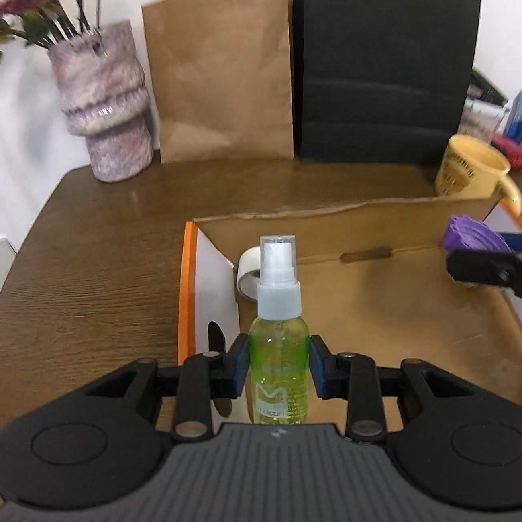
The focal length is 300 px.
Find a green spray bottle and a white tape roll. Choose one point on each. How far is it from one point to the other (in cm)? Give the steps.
Green spray bottle: pixel (279, 361), depth ≈ 13.4 cm
White tape roll: pixel (248, 273), depth ≈ 24.9 cm
Offset across the image ≈ 4.7 cm
Depth offset = 24.9 − 13.4 = 11.5 cm
Distance = √(offset across the image² + depth offset²) = √(4.7² + 11.5²) = 12.4 cm
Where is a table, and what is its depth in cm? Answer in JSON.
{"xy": [81, 261], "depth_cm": 30.2}
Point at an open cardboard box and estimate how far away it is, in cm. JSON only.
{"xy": [382, 217], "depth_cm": 27.1}
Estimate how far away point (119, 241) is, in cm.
32.1
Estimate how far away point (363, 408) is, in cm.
6.9
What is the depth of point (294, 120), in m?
0.397
